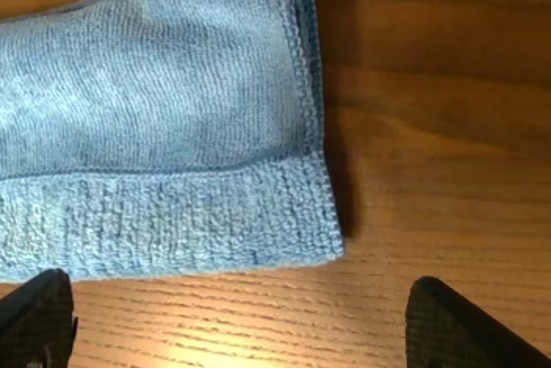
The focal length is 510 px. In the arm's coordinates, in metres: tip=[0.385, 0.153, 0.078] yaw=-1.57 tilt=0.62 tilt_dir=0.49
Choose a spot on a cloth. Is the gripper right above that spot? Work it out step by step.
Cloth: at (83, 138)
Spot straight below the gripper: (307, 263)
Offset right in the image ≈ -0.083 m
Offset up in the image ≈ 0.040 m
Image right, in the arm's axes = (cos(yaw), sin(yaw)) = (cos(-1.57), sin(-1.57)) = (0.001, -1.000)
Image up, in the arm's axes = (-sin(yaw), cos(yaw)) = (1.000, 0.001)
Move = offset right × image right + offset up × image up = -0.083 × (0.001, -1.000) + 0.040 × (1.000, 0.001) = (0.040, 0.083) m
Goal = tip + move = (0.385, 0.153) + (0.040, 0.083) = (0.425, 0.236) m
Length of the move = √(0.040² + 0.083²) = 0.092 m
Lined up (within 0.02 m)? 0.092 ≥ 0.02, so no
